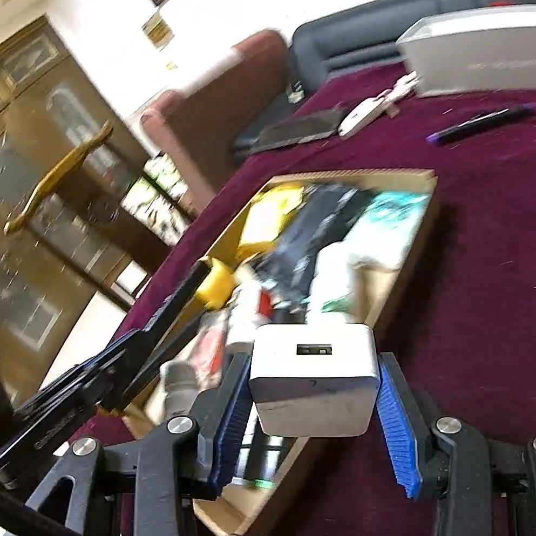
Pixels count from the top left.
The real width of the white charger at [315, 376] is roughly 4.2 centimeters.
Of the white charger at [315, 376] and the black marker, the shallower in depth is the white charger.
